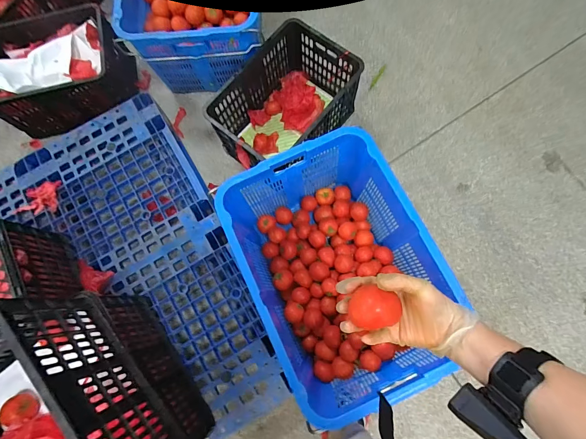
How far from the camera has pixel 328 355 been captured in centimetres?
98.2

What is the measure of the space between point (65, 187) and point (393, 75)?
1.352 m

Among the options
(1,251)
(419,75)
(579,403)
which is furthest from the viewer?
(419,75)

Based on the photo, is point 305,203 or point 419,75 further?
point 419,75

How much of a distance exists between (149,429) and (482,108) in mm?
1535

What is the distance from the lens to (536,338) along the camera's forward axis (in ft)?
3.847

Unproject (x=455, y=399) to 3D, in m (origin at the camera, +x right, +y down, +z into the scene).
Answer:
(0.169, 0.188, 0.340)

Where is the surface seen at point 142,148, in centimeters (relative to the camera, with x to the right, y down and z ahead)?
(-54.2, -25.6, 117.6)

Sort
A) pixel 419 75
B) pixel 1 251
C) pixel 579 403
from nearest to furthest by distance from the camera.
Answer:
1. pixel 579 403
2. pixel 1 251
3. pixel 419 75

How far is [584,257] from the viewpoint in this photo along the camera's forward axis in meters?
1.159

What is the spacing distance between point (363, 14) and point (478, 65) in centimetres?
54.1

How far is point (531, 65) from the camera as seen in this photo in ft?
4.439

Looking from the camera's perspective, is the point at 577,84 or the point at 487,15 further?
the point at 487,15

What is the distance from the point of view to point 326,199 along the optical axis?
4.042ft

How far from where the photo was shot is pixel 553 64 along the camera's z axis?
4.389ft

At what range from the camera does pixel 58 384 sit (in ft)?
1.810

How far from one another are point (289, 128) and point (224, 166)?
0.310 m

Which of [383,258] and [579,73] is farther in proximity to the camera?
[579,73]

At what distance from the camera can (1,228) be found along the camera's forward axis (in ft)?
2.896

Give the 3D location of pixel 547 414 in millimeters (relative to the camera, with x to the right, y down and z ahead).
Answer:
(229, 176, 294)

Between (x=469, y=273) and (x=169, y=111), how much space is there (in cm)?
136.2

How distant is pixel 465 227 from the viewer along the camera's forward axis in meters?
1.208

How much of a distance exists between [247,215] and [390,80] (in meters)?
0.849
